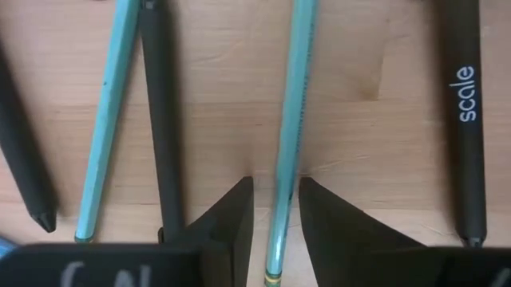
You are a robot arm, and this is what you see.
How far is the black stick located at x=160, y=112 from the fingertips, broken down into sideways, up-down and forward-back? (Unit: cm) left 4.3, up 3.4, back 0.9
How far is the light blue pencil located at x=289, y=136 from the fingertips, broken down into sideways, up-down and forward-back? (Unit: cm) right 0.2, up 2.5, back 0.9
